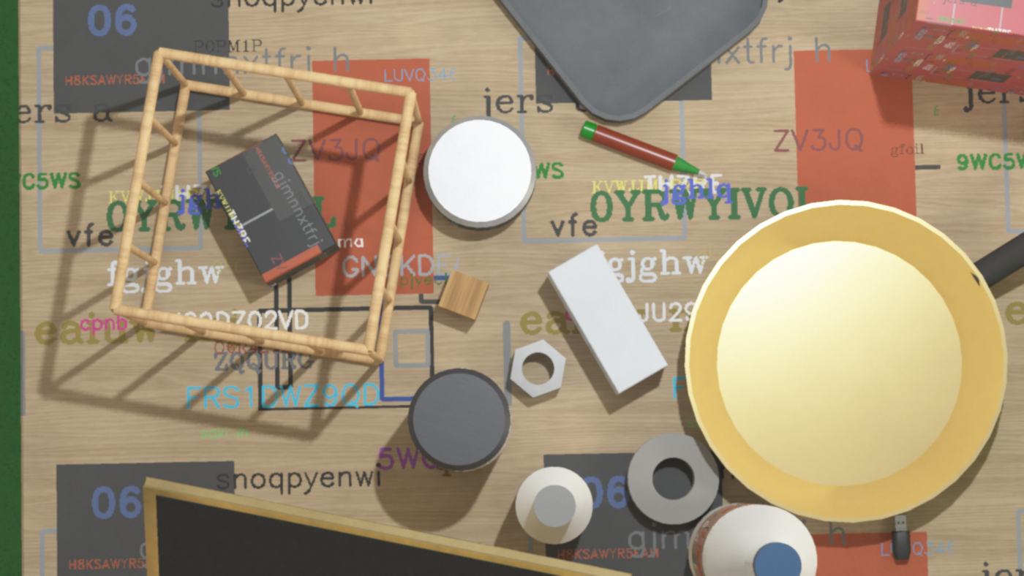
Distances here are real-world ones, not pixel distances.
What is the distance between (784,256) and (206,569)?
19.52 inches

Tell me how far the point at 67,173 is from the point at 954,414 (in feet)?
2.294

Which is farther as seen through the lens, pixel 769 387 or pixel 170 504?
pixel 769 387

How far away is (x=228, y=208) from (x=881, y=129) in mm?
500

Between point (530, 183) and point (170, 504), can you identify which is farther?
point (530, 183)

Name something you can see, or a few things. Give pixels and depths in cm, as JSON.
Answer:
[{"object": "bottle", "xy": [554, 505], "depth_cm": 185.7}]

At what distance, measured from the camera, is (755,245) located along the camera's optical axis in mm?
1956

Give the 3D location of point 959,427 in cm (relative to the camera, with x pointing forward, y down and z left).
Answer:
(196.0, 10.5, -33.6)

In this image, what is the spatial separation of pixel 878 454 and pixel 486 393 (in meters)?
0.317

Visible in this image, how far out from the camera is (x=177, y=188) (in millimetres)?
1993

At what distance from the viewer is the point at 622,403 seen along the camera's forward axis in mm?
1980

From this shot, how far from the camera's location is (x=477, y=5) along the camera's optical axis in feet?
6.571

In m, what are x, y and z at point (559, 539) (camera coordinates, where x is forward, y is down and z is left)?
(1.886, 0.182, -0.034)

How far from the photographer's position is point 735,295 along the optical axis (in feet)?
6.493

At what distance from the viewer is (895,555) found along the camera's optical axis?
6.437ft

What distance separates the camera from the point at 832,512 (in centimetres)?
193.4

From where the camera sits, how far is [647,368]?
1.938 meters

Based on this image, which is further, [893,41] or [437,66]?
[437,66]
